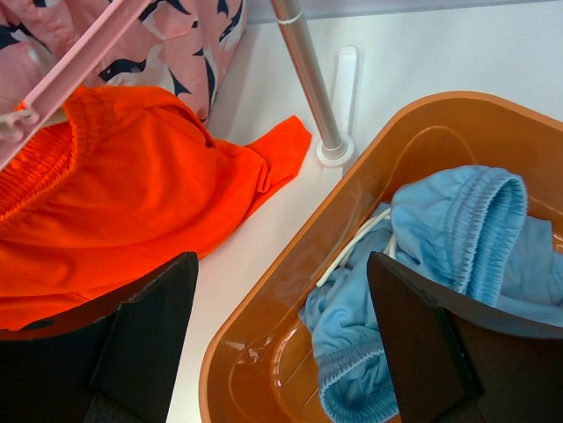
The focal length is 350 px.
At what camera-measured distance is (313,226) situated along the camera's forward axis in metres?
0.32

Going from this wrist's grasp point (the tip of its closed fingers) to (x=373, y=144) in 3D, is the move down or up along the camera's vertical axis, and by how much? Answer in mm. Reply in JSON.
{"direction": "up", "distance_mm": 84}

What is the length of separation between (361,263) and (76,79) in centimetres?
29.9

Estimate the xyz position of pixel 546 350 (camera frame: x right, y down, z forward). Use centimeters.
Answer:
(3.7, 1.9, 4.8)

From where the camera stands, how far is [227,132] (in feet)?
1.91

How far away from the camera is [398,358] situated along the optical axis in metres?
0.11

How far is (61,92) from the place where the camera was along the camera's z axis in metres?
0.21

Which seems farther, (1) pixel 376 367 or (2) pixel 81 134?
(1) pixel 376 367

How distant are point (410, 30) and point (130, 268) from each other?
1.812ft

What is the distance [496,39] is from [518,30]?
0.106ft

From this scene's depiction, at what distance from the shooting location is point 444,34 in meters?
0.54

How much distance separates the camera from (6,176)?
0.26 m

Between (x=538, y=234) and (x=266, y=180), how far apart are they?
0.34m

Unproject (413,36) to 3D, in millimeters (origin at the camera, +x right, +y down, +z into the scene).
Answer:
(209, -289, 553)

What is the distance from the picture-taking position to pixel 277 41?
62.3 centimetres

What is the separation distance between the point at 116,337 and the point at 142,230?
323mm

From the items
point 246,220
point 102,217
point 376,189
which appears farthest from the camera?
point 246,220

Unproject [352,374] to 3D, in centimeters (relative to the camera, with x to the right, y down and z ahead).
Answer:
(7.0, 16.7, 35.8)

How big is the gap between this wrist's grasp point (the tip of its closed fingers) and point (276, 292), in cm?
19.2

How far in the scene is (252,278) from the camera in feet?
1.58

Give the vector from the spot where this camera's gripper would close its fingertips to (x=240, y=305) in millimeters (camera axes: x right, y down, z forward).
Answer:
(-37, 59, 151)

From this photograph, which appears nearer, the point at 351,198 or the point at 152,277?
the point at 152,277

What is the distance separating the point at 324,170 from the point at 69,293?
1.119 ft

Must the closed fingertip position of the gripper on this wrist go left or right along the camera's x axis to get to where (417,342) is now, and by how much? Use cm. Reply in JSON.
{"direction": "right", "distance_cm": 3.8}

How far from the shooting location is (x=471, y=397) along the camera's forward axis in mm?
68

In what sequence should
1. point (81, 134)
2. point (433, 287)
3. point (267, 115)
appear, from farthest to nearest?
point (267, 115) → point (81, 134) → point (433, 287)

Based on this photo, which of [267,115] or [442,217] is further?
[267,115]
